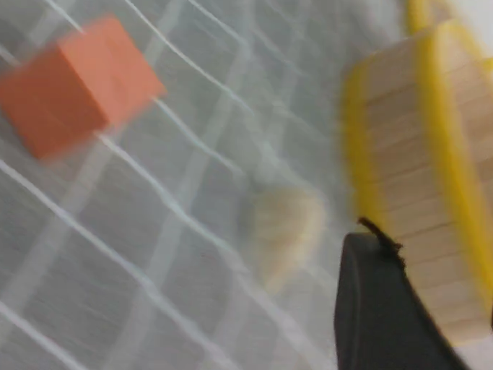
Q1. Is the orange-red cube small enough across to fit a 5 cm opening?
A1. Yes.

Q2. Tell me the distance between the camera and the orange-red cube. Give it in centimeters. Roughly is fine. Answer in a sentence.
A2. It's 20 cm away.

Q3. how long is the orange-red cube
Give it in centimeters. Roughly is fine. Tell me briefly.
A3. Roughly 5 cm.

